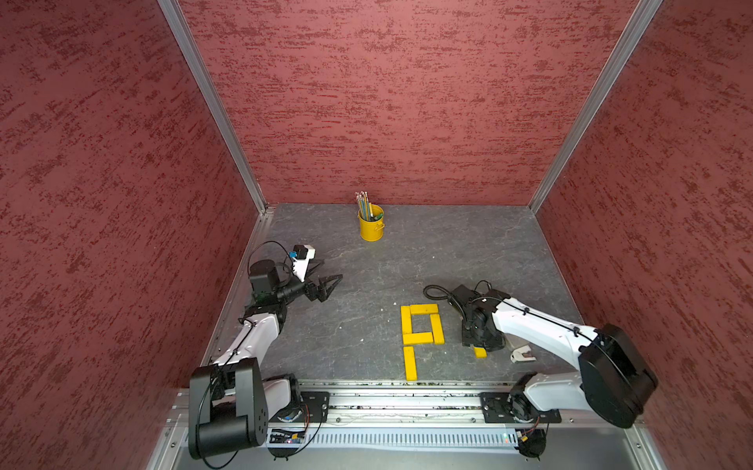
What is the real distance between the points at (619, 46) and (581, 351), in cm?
84.4
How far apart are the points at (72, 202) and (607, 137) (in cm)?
131.2
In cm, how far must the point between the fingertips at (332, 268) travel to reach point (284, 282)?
14.3
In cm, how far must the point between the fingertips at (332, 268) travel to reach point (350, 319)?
19.9
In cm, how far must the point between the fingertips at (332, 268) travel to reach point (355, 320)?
20.7
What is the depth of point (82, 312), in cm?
52.6
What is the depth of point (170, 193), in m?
0.75
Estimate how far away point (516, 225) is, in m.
1.18
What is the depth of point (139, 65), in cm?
64.4
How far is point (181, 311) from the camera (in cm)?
78.4
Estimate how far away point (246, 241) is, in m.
1.17
